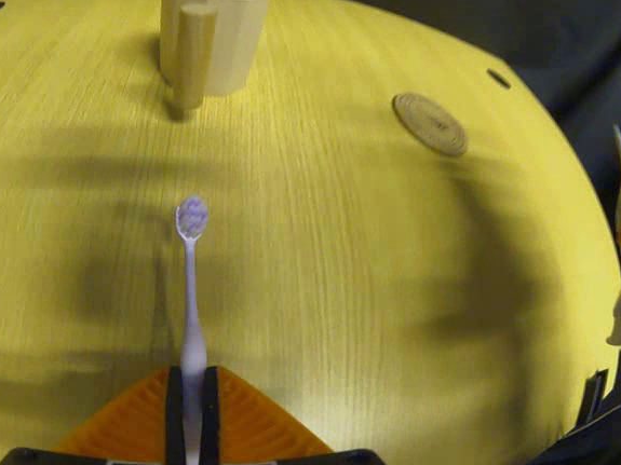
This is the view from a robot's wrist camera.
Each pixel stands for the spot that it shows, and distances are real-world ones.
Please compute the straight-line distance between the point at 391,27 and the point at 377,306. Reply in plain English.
Going straight from the point at 391,27 to the point at 377,306 covers 50.3 cm.

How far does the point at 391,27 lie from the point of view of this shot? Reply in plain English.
From the viewpoint of this photo, the point at 391,27 is 46.4 cm away.

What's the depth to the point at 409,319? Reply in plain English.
The estimated depth of the point at 409,319 from the camera is 20.9 cm.

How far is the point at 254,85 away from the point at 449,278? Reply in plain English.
The distance of the point at 254,85 from the point at 449,278 is about 22.9 cm.

